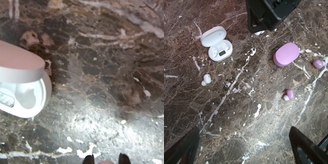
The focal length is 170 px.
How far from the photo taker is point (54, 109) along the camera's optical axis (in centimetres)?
14.7

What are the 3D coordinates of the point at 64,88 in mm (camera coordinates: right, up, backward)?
(-13, -5, -139)

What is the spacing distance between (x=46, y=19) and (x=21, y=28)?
0.024 meters

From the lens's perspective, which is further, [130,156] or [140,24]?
[130,156]

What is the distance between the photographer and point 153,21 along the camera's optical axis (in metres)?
0.105

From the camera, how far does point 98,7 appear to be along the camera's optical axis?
0.376ft

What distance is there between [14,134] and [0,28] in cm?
9.0

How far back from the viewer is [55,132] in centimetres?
15.2

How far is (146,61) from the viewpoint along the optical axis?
0.372 ft

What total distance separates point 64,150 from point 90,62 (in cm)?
7.8

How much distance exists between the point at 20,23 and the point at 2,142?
106 millimetres

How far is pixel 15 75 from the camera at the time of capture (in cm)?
9.3

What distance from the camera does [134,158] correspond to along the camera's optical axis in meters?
0.135

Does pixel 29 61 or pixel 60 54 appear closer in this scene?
pixel 29 61

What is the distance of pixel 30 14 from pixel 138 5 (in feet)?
0.271

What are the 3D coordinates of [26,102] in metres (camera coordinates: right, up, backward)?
(-0.040, -0.014, -0.131)

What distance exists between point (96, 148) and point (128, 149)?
0.087 feet

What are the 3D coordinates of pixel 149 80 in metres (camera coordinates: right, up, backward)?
(0.050, 0.001, -0.116)

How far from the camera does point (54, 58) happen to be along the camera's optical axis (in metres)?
0.135

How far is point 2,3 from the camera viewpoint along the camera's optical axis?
137 mm
